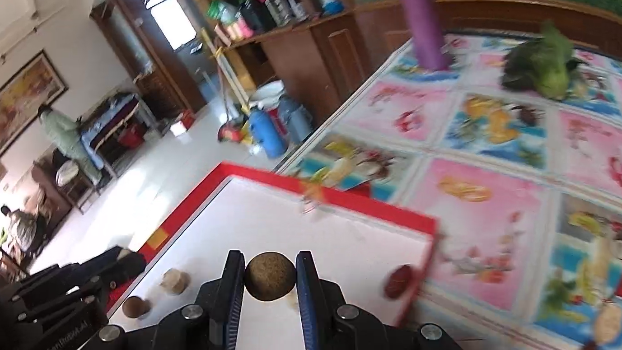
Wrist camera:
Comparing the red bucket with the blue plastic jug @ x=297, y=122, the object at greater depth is the red bucket.
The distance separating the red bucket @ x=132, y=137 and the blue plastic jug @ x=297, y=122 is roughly 292.2 cm.
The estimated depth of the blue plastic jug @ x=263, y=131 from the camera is 172.6 cm.
